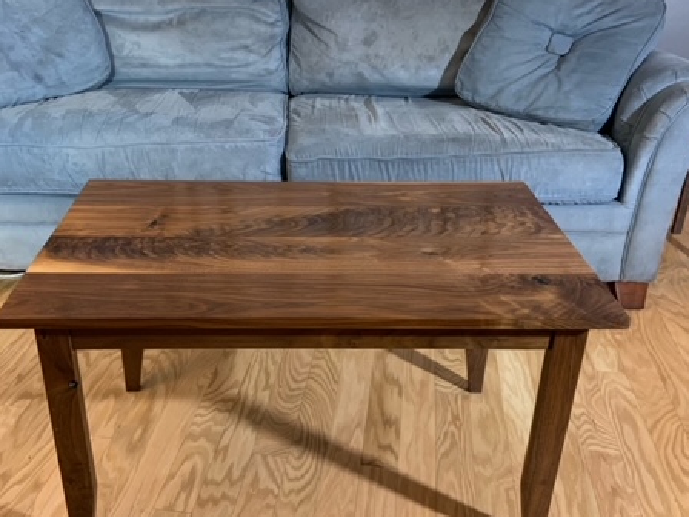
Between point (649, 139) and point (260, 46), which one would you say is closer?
point (649, 139)

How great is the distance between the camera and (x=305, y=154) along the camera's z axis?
6.73 feet

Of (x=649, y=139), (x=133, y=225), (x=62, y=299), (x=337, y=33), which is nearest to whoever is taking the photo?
(x=62, y=299)

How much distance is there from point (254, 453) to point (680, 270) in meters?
1.64

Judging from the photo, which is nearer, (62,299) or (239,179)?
(62,299)

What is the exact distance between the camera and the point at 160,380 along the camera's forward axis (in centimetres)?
186

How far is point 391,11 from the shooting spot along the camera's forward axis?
241 centimetres

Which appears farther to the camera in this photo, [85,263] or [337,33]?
[337,33]

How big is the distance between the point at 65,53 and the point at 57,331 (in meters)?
1.40

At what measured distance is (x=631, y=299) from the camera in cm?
227

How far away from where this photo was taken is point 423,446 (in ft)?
5.49

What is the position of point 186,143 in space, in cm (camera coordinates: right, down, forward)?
(-44, -32, 206)

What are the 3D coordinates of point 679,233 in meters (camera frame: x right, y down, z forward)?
(1.22, -0.09, 2.78)

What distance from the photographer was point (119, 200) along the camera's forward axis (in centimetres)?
156

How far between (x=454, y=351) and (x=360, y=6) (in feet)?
3.77

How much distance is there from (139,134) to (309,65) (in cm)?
68

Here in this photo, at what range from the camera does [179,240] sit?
4.57 feet

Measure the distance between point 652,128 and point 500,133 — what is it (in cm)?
40

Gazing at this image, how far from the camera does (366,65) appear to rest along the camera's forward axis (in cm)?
243

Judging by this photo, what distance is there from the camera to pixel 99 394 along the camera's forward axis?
5.89 feet

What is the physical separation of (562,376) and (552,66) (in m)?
1.30

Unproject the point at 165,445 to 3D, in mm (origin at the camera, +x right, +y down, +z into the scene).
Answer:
(-401, 418, 1639)

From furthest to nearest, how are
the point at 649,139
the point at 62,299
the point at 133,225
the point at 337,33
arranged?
1. the point at 337,33
2. the point at 649,139
3. the point at 133,225
4. the point at 62,299
